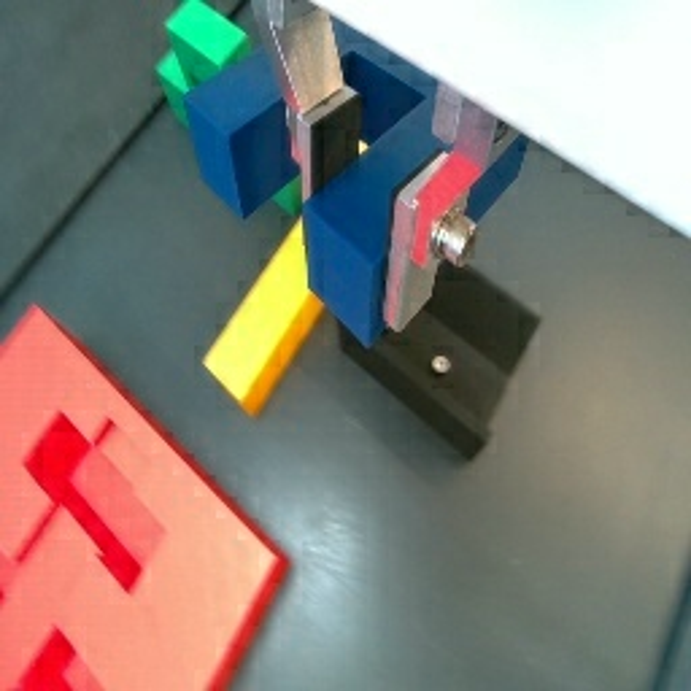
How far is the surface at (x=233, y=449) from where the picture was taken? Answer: About 325 millimetres
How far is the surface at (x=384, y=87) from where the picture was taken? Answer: About 191 millimetres
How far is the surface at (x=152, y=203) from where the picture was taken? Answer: About 397 millimetres
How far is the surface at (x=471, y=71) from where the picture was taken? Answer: About 71 millimetres
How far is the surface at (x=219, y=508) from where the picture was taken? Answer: About 260 millimetres
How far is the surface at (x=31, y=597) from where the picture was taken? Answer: About 260 millimetres
